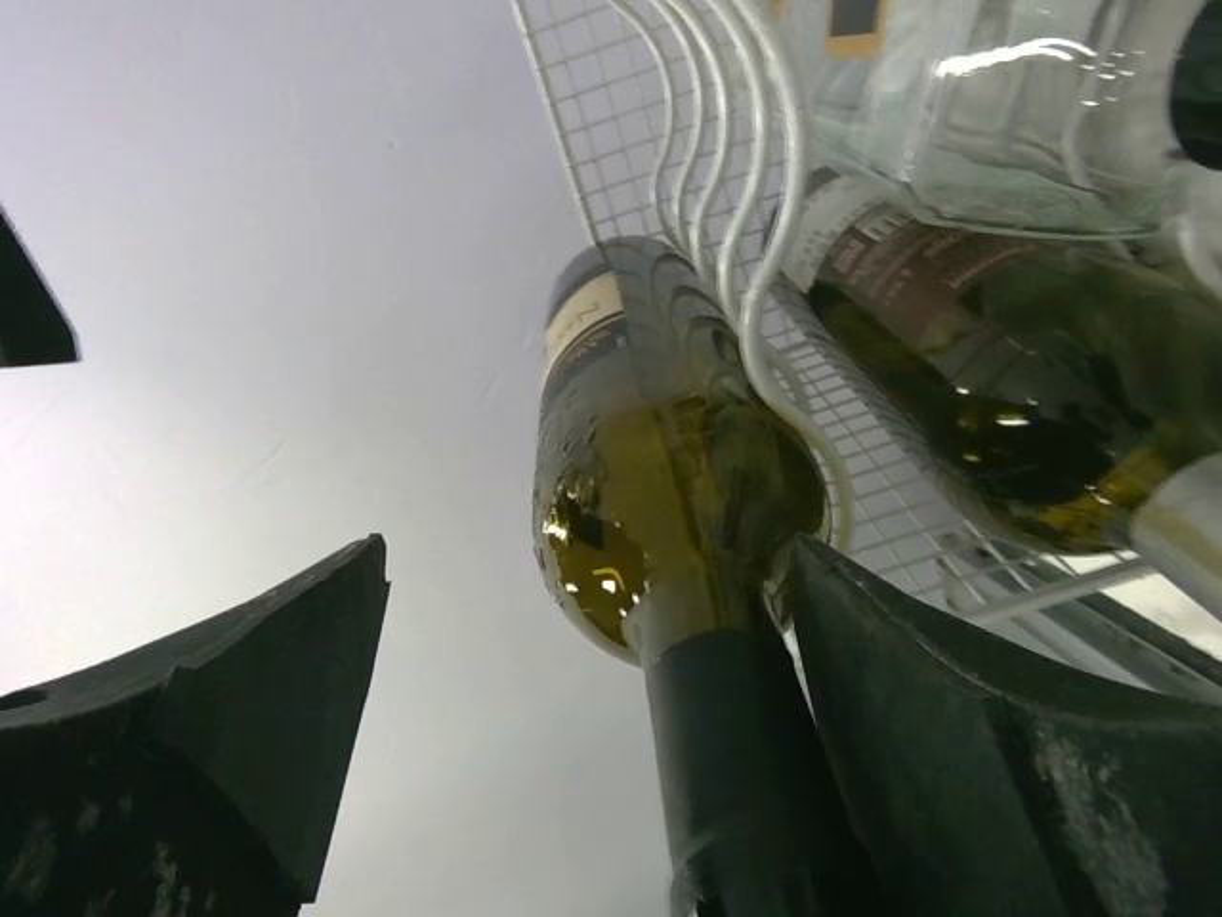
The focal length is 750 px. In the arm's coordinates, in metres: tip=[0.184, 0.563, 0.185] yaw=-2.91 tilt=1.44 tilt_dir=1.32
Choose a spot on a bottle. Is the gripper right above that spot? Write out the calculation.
Bottle: at (676, 488)
Going straight down, the gripper lands at: (638, 548)
Error right in the image: about -0.006 m, after correcting for the viewing angle (in raw pixels, the point is right of the landing spot)
Error up in the image: about -0.009 m, after correcting for the viewing angle (in raw pixels, the point is above the landing spot)
Image right, in the arm's axes = (cos(yaw), sin(yaw)) = (cos(-2.91), sin(-2.91)) = (-0.973, -0.230)
Image up, in the arm's axes = (-sin(yaw), cos(yaw)) = (0.230, -0.973)
Move = error right * image right + error up * image up = -0.006 * (-0.973, -0.230) + (-0.009) * (0.230, -0.973) = (0.004, 0.010) m
Target = tip + move = (0.184, 0.563) + (0.004, 0.010) = (0.188, 0.573) m
Distance to move = sqrt(0.004^2 + 0.010^2) = 0.011 m
Lined up (within 0.02 m)? 0.011 < 0.02, so yes
